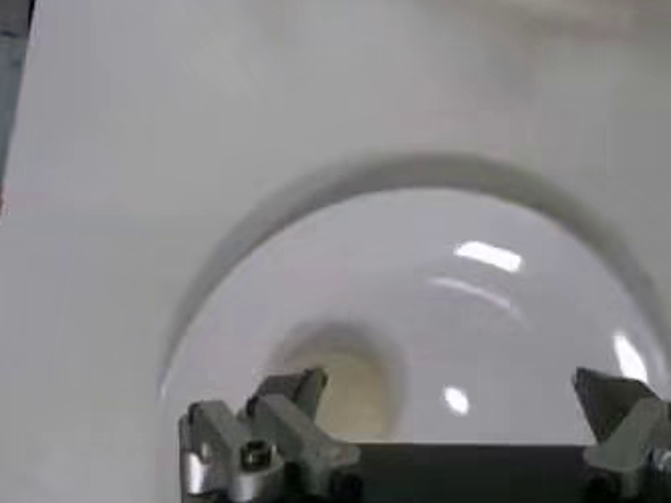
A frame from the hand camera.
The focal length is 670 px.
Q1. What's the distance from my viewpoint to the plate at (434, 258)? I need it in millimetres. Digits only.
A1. 397

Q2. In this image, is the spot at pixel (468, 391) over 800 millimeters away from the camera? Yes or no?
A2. No.

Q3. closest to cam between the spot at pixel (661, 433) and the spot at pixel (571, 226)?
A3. spot at pixel (661, 433)

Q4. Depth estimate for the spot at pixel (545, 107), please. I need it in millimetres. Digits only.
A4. 409

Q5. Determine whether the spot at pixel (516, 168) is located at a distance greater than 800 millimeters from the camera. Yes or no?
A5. No.

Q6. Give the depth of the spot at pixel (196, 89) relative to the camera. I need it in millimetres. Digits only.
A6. 409

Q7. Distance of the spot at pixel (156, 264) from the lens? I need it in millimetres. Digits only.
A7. 410

